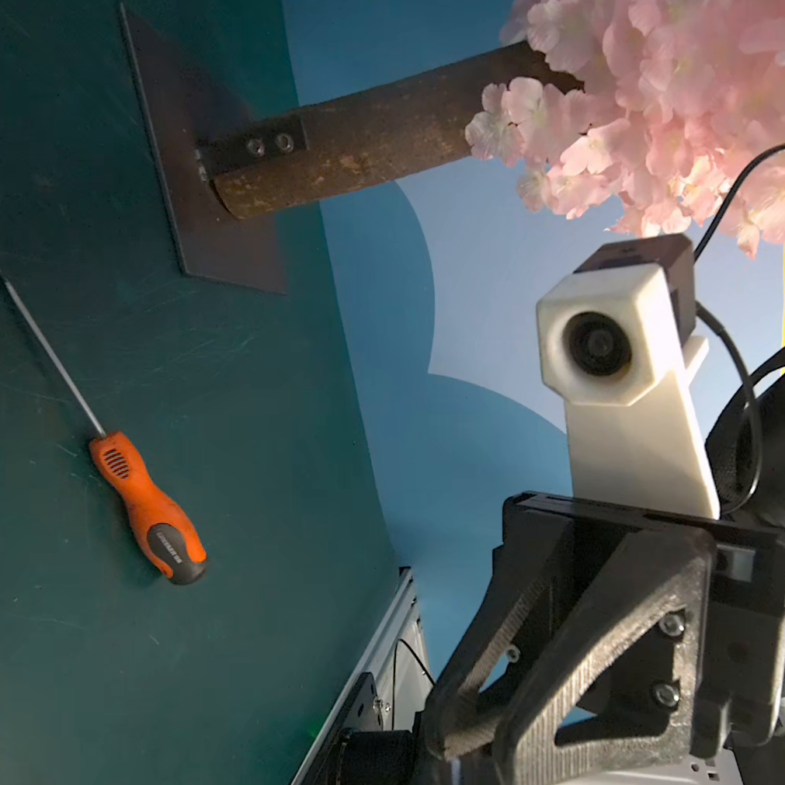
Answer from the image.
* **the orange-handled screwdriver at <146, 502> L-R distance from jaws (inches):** left by 6.3
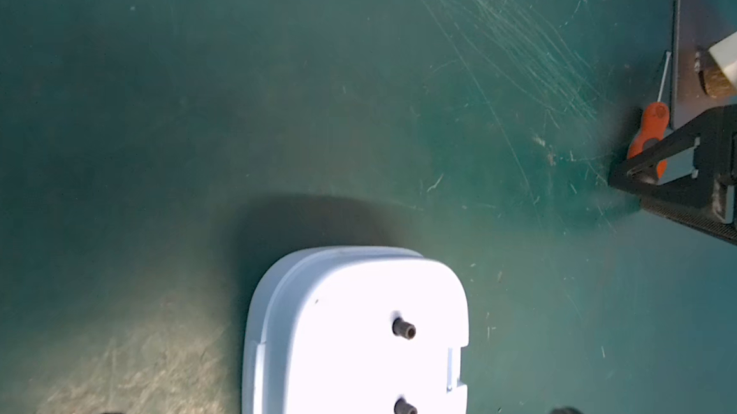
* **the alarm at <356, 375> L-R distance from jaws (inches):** right by 0.2
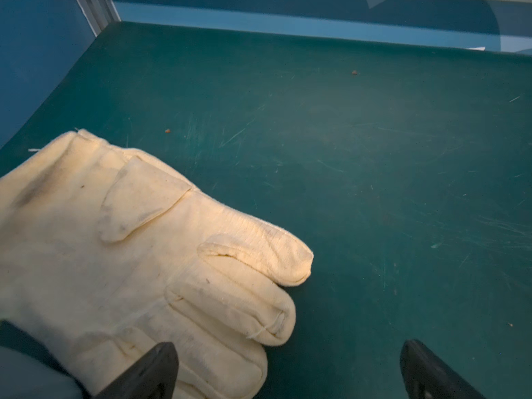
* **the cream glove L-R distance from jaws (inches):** left by 4.4
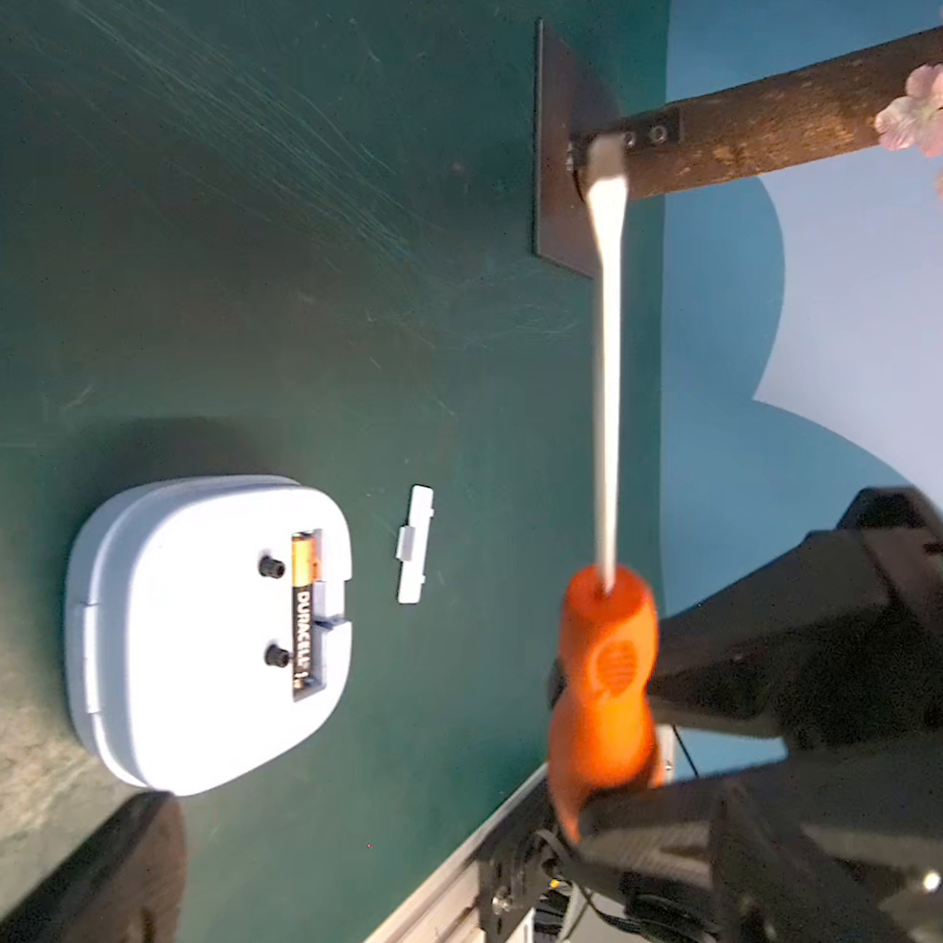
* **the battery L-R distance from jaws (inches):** left by 2.0
